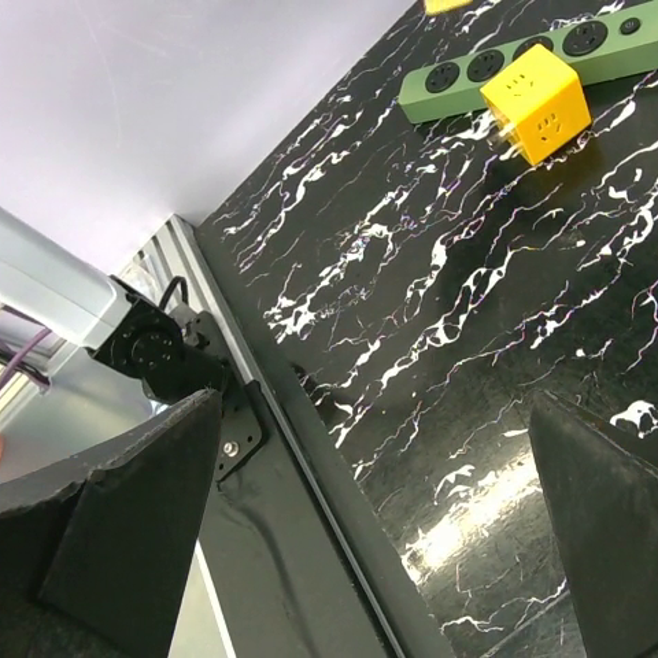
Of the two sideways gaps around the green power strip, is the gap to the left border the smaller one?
no
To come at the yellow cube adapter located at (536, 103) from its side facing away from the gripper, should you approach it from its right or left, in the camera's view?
right
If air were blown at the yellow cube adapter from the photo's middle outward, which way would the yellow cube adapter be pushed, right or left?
right
